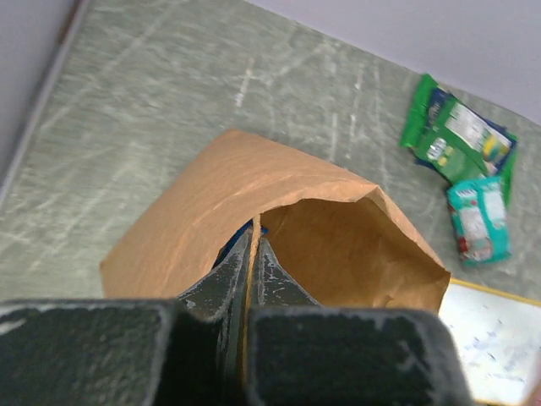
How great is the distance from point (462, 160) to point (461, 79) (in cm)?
21.6

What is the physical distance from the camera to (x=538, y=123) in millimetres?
808

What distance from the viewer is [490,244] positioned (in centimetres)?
64.0

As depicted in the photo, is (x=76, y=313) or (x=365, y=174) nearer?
(x=76, y=313)

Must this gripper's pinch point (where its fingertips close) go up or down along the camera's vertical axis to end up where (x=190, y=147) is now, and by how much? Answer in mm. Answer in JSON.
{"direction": "up", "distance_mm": 114}

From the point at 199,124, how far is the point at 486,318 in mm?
553

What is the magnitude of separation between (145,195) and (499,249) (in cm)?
67.0

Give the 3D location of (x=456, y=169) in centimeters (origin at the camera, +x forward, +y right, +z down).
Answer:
(64.1, 36.4, -7.0)

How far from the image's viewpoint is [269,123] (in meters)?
0.597

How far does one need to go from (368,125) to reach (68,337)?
0.684 metres

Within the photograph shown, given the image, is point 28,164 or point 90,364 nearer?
point 90,364

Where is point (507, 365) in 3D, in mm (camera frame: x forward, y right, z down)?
(551, 401, 271)

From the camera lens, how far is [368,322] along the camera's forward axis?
0.108 feet

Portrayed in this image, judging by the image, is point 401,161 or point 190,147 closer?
point 190,147

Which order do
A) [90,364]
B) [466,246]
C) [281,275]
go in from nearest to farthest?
[90,364] < [281,275] < [466,246]

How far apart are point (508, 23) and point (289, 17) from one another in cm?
39.3

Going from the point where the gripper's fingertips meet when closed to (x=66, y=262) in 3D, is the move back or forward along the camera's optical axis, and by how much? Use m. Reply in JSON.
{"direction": "forward", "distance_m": 0.313}

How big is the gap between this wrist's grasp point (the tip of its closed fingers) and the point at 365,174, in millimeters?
522

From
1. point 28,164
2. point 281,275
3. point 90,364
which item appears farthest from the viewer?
point 28,164

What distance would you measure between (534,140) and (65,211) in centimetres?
100.4

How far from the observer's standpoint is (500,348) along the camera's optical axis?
53.5cm

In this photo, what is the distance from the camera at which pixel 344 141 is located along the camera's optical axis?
0.635 metres

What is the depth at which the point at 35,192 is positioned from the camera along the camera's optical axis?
468 millimetres

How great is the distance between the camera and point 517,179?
2.462 feet

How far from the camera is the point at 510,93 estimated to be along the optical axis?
73.6 cm

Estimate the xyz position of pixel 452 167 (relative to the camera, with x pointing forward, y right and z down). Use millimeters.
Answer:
(639, 356, -73)

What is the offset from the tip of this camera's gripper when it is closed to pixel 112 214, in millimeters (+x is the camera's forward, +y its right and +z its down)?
(343, -236, -5)
